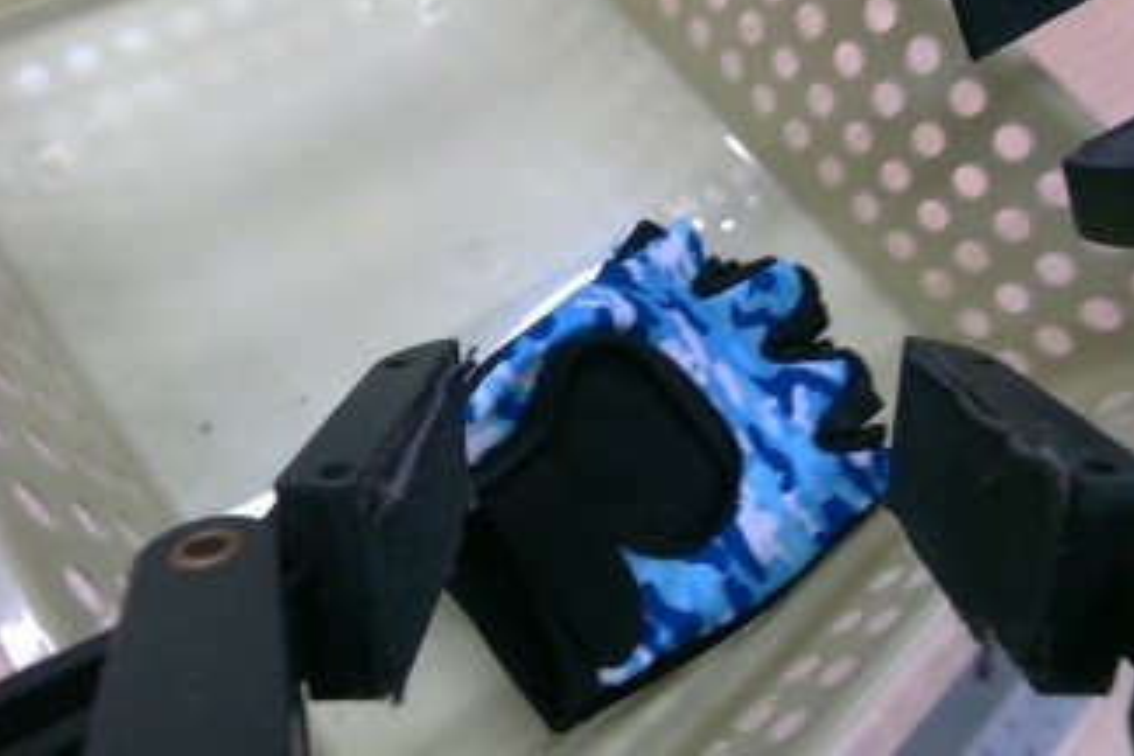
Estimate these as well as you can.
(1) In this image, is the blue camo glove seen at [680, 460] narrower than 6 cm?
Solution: no
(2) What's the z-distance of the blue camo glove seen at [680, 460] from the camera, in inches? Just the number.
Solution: 6.9
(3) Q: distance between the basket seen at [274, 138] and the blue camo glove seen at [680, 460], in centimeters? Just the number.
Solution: 14.4
